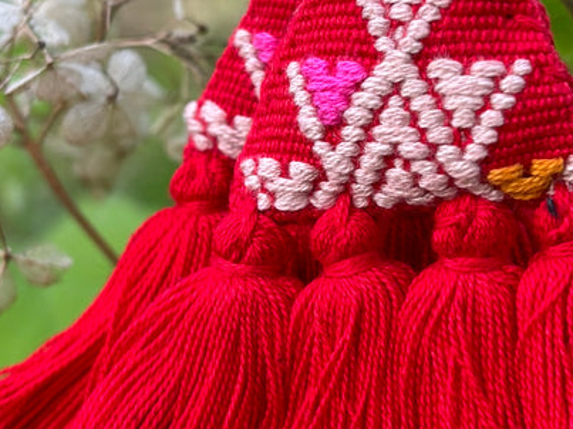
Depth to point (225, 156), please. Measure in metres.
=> ~0.146 m
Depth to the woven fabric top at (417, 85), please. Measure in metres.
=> ~0.131 m
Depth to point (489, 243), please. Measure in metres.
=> ~0.130 m
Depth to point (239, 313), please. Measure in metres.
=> ~0.133 m
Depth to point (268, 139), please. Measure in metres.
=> ~0.136 m
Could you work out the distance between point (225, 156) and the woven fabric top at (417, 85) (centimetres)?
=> ~2.3 cm
